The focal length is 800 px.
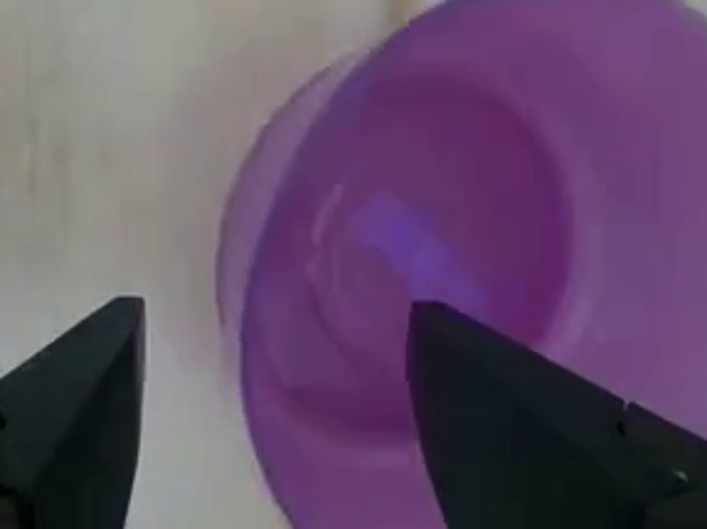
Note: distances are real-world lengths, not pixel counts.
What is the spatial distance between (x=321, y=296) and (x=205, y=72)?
0.055 m

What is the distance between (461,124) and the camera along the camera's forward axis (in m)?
0.183

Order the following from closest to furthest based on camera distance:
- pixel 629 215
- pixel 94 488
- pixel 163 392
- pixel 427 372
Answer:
pixel 94 488, pixel 427 372, pixel 163 392, pixel 629 215

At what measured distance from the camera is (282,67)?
0.549 ft

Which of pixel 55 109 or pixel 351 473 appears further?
pixel 351 473

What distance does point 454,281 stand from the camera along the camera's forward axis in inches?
7.61

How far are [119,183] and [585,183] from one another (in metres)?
0.106

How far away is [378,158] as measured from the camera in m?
0.178

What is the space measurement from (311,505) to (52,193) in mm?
82

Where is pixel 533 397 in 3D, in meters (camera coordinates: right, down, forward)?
(0.017, 0.013, 0.082)

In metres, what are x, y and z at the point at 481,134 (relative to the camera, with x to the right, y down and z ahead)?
(0.028, -0.030, 0.186)

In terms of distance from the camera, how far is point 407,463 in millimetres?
189

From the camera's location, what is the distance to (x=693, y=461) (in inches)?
2.82

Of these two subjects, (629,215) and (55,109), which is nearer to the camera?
(55,109)

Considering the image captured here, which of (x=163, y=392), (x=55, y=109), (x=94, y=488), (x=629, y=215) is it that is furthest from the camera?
(x=629, y=215)

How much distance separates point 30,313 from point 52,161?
3.1 centimetres

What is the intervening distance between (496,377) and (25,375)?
0.156 feet

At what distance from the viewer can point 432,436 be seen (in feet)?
0.334

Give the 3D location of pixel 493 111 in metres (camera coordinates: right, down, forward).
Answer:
(0.031, -0.035, 0.184)

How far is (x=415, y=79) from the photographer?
17.6 cm

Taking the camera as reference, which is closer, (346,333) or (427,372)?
(427,372)

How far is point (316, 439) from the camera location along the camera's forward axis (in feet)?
0.594

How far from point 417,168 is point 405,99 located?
16 millimetres
